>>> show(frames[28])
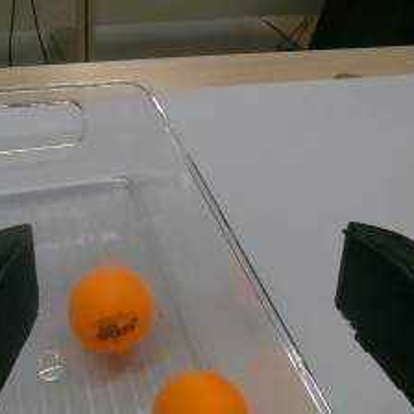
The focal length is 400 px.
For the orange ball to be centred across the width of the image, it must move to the right.
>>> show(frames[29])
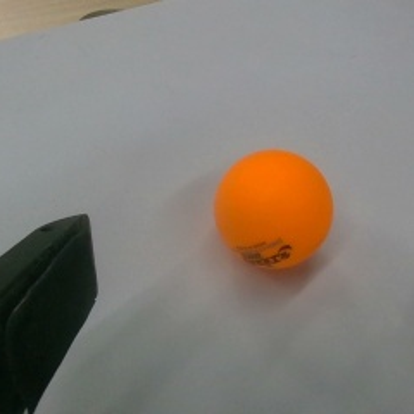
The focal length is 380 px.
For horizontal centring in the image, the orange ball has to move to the left.
